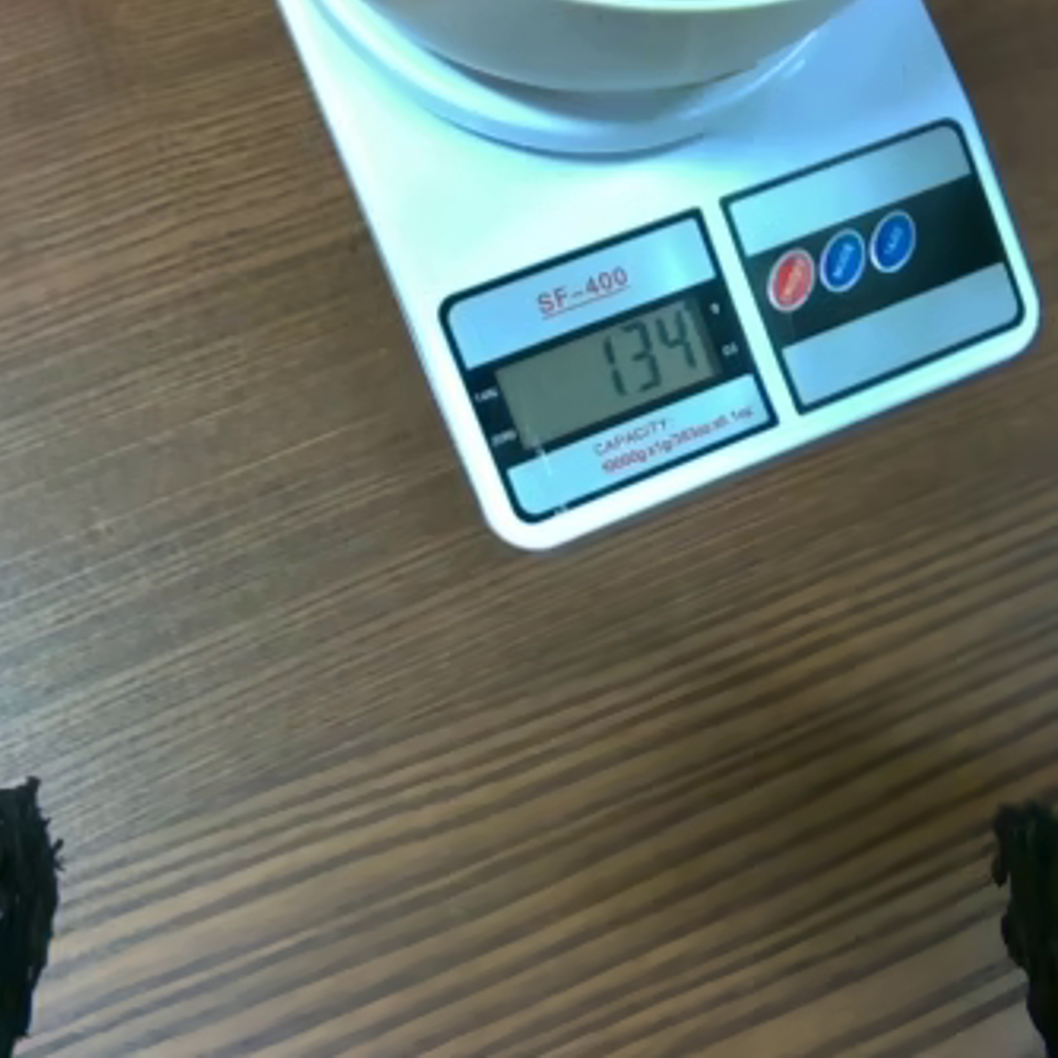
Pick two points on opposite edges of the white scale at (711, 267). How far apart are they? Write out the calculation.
Physical span ≈ 15.0 cm
Opposite edges: (378, 244), (932, 25)
Apparent span = √((932 - 378)² + (244 - 25)²) = 596 px
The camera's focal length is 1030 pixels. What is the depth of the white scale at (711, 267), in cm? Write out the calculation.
Depth = focal length × physical span / apparent span = 1030 × 15.0 / 596 = 25.9 cm
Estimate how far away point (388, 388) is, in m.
0.25
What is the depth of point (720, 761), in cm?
25.4
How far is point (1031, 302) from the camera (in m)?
0.26
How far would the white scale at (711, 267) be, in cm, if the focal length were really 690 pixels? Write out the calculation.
Depth = focal length × physical span / apparent span = 690 × 15.0 / 596 = 17.4 cm
